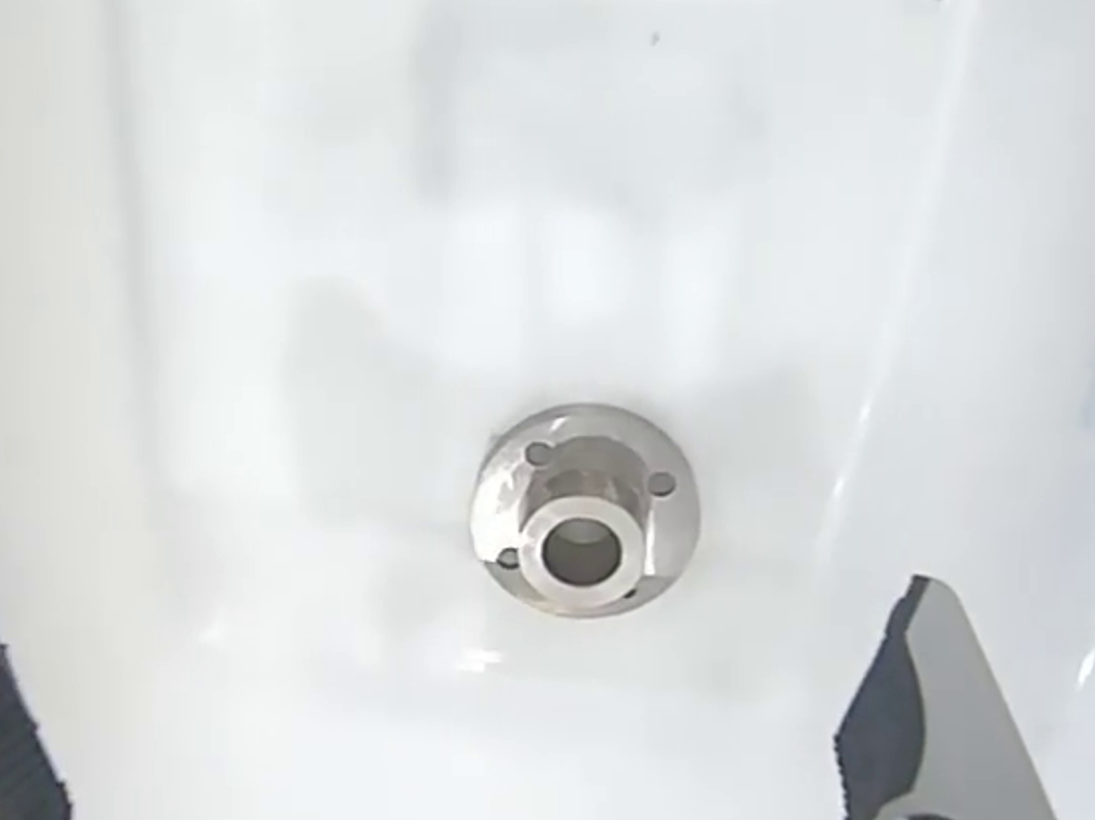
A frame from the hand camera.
In reality, the metal flanged bushing seen at 581,505 is 0.05 m wide.
Seen from the camera, the metal flanged bushing seen at 581,505 lies at a depth of 0.22 m.
